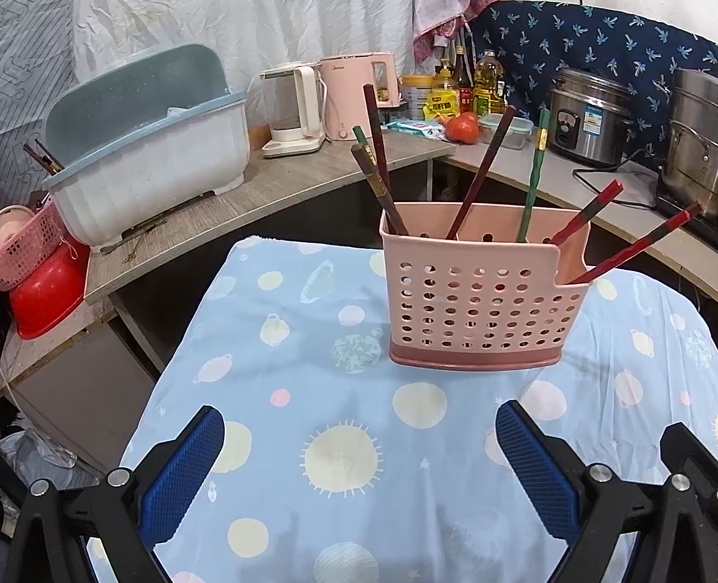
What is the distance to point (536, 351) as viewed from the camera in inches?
11.55

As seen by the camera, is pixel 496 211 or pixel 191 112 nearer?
pixel 496 211

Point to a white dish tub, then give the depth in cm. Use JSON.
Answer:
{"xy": [151, 172], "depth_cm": 45.4}

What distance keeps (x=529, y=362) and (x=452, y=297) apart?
0.121 meters

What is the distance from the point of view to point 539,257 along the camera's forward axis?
221 millimetres

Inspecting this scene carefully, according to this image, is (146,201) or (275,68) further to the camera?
(275,68)

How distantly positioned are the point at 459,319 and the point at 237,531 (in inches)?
10.15

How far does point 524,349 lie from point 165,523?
0.312 meters

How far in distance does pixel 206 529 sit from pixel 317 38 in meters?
1.084

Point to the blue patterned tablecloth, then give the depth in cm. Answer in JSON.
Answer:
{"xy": [346, 497], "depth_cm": 22.6}

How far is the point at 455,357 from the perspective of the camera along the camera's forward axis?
12.12 inches

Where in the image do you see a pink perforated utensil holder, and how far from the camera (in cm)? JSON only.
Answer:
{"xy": [481, 302], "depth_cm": 25.9}

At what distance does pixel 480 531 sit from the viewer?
0.190 meters

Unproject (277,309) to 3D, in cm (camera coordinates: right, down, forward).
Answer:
(-9.8, 2.1, 39.3)

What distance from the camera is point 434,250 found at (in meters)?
0.236

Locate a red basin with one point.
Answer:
[46, 296]

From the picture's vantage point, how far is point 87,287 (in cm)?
39.3

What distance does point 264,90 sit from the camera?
743 mm

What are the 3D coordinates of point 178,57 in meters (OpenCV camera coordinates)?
(-0.359, -0.478, 0.474)

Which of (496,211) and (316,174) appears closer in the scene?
(496,211)

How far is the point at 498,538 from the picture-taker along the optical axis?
182 mm
